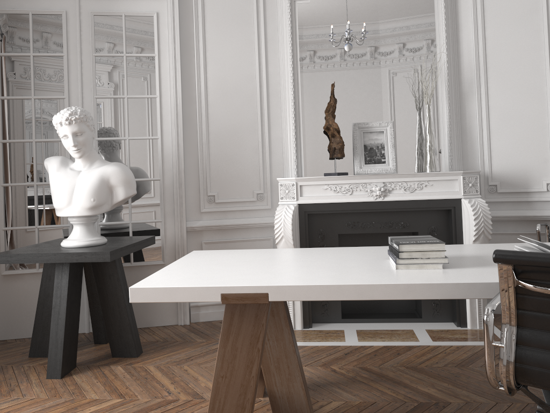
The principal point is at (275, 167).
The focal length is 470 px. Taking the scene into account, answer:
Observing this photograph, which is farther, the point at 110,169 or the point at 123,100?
the point at 123,100

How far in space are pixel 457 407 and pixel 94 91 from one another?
3239 mm

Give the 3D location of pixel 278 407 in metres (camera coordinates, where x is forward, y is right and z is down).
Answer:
(2.14, 0.02, 1.08)

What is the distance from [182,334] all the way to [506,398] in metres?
2.20

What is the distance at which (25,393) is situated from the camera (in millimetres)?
2649

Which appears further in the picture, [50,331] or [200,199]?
[200,199]

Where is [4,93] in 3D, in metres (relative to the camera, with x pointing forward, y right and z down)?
(3.64, -2.07, -0.57)

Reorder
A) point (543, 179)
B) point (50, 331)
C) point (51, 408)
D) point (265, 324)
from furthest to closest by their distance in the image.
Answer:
point (543, 179)
point (50, 331)
point (51, 408)
point (265, 324)

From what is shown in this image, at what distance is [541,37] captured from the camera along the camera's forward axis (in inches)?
145

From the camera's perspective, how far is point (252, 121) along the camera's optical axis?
401 cm

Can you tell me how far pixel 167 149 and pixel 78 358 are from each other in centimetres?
163

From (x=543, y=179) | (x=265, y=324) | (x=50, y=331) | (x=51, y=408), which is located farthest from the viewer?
(x=543, y=179)

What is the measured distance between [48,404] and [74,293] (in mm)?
683

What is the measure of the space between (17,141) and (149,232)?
1215 mm

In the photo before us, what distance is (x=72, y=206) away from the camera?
3.05 m

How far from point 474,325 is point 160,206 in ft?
8.28

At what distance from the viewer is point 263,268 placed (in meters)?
2.10

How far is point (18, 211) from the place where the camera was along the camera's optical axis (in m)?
3.64

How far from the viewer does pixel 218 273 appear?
2021mm

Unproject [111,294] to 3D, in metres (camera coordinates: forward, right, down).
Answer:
(3.15, -1.08, 0.84)

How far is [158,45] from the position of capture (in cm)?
383

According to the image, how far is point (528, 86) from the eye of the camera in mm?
3712

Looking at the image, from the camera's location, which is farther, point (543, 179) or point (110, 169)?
point (543, 179)
